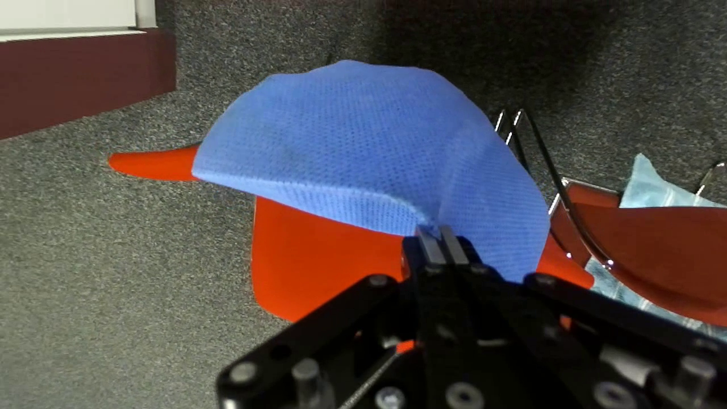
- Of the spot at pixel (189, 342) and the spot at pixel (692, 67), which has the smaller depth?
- The spot at pixel (692, 67)
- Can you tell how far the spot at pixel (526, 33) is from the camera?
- Around 89.5 cm
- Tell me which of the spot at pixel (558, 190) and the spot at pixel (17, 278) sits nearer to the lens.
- The spot at pixel (558, 190)
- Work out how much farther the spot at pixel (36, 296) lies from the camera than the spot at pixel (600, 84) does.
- Around 82.2 cm
